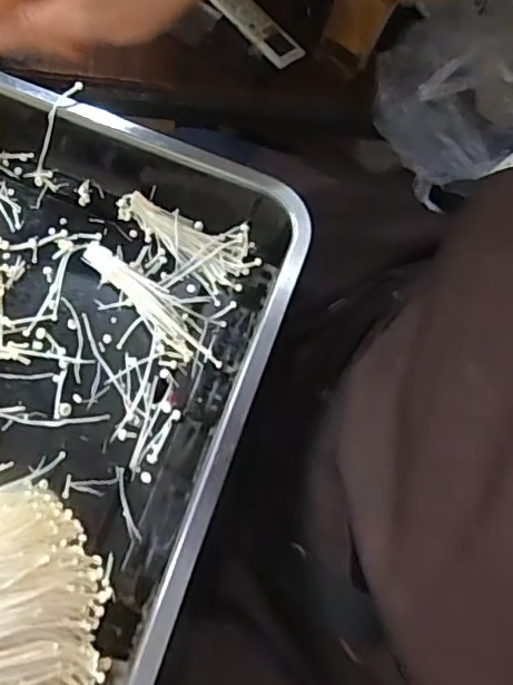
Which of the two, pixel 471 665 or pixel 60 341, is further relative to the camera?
pixel 60 341

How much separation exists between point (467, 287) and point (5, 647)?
31.3cm

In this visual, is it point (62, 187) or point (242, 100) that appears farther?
point (242, 100)

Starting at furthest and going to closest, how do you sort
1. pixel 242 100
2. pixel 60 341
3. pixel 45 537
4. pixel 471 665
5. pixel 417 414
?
pixel 242 100
pixel 60 341
pixel 45 537
pixel 417 414
pixel 471 665

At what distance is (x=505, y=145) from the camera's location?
822 millimetres

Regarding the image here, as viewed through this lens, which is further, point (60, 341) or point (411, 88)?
point (411, 88)

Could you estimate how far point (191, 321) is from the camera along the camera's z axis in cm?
46.8

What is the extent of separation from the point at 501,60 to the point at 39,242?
2.037 ft

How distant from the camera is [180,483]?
1.517ft

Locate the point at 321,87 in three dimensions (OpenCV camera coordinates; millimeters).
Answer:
(92, -366, 844)

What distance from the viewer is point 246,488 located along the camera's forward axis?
52.2cm

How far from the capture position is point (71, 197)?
0.47 m

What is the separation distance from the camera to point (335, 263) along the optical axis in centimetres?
57.0

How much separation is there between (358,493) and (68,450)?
0.647 feet

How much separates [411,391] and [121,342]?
0.21 metres

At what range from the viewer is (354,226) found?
575 millimetres

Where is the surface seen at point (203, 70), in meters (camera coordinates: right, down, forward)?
(-0.073, -0.377, 0.795)

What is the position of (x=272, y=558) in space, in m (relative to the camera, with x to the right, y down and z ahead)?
(0.005, 0.141, 0.500)

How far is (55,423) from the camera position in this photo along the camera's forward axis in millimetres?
445

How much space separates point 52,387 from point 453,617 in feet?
0.93

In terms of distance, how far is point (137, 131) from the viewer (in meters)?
0.43

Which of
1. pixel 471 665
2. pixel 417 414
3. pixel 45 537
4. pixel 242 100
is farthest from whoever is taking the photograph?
pixel 242 100
